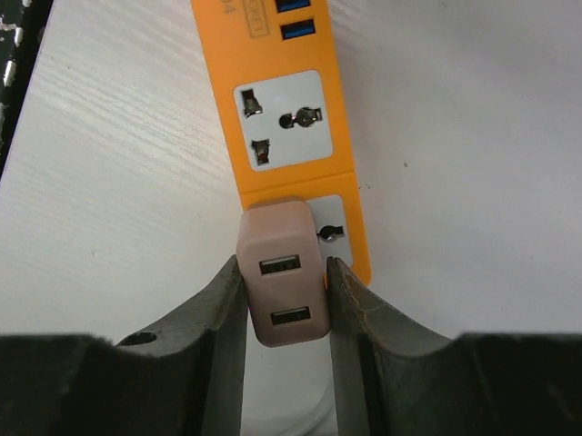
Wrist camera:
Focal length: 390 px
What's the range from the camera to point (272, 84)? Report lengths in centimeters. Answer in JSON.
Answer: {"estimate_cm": 14.3}
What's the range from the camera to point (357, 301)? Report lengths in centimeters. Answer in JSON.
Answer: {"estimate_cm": 9.8}
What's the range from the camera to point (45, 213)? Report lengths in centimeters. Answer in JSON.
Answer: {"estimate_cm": 19.3}
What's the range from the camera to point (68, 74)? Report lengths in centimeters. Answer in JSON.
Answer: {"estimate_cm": 17.6}
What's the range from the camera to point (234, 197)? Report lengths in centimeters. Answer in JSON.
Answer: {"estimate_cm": 19.3}
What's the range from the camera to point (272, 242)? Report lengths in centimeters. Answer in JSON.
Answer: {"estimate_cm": 12.2}
